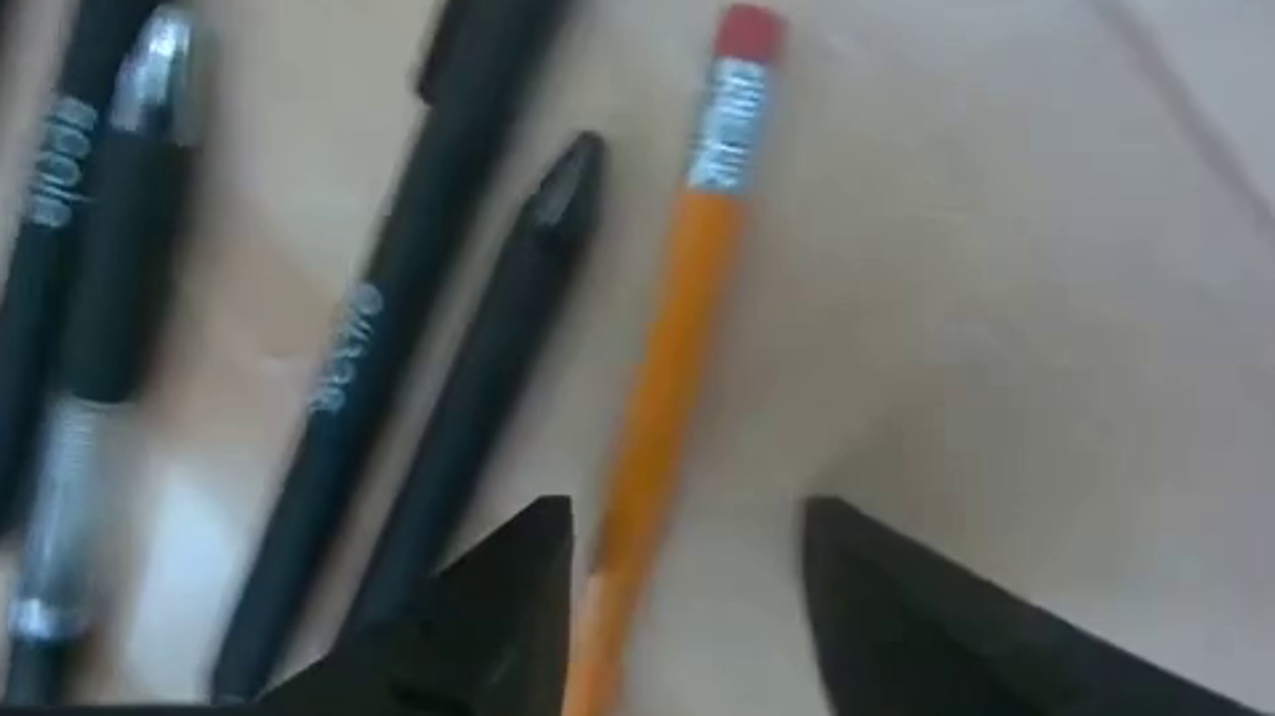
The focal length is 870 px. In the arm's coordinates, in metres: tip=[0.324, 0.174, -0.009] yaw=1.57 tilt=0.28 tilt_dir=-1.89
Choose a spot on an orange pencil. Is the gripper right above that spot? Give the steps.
Orange pencil: pixel (661, 350)
Spot straight below the gripper: (695, 513)
Offset right in the picture ≈ -0.004 m
Offset up in the picture ≈ 0.022 m
Picture right, in the arm's axes = (cos(yaw), sin(yaw)) = (cos(1.57), sin(1.57)) = (0.001, 1.000)
Picture up, in the arm's axes = (-sin(yaw), cos(yaw)) = (-1.000, 0.001)
Move = offset right * picture right + offset up * picture up = -0.004 * (0.001, 1.000) + 0.022 * (-1.000, 0.001) = (-0.022, -0.004) m
Target = tip + move = (0.324, 0.174) + (-0.022, -0.004) = (0.302, 0.170) m
Distance to move = sqrt((-0.022)^2 + (-0.004)^2) = 0.022 m
Lined up (within 0.02 m)? 0.022 >= 0.02, so no
